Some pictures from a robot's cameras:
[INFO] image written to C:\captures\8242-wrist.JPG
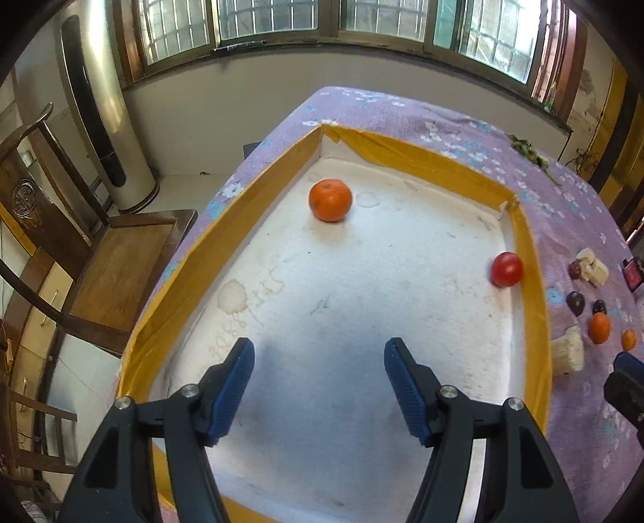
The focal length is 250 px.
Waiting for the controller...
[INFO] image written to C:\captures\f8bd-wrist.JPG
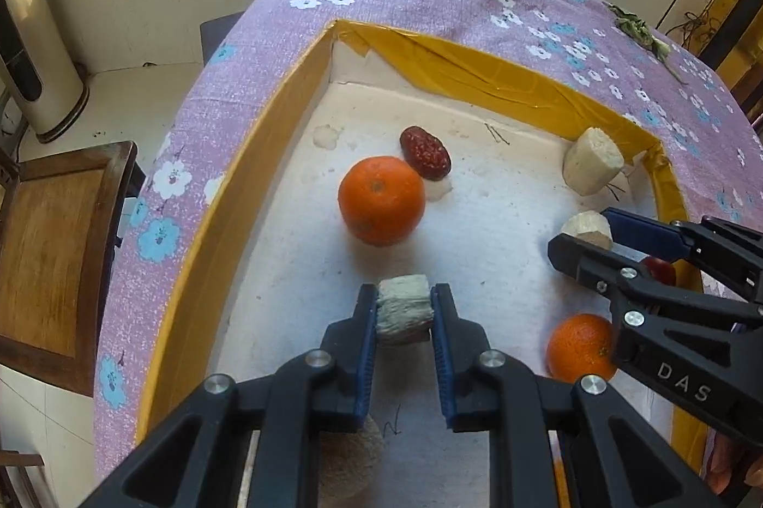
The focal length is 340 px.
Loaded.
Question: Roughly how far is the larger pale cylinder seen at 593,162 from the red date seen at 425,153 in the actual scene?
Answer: My estimate is 96 millimetres.

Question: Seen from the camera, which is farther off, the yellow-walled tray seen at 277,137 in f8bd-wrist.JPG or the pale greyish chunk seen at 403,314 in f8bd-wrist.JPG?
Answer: The yellow-walled tray is more distant.

